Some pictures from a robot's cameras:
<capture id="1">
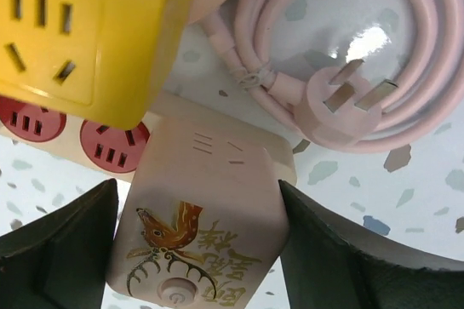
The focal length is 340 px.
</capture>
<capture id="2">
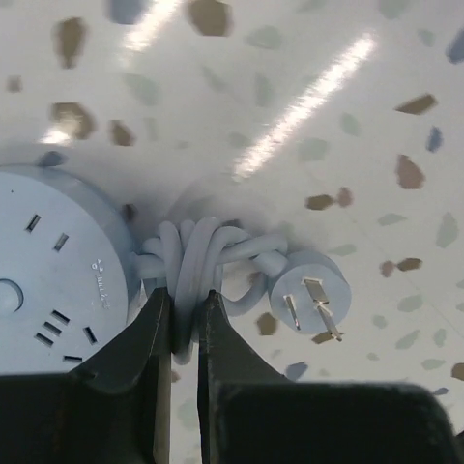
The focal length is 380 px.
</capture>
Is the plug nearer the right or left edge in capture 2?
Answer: Right
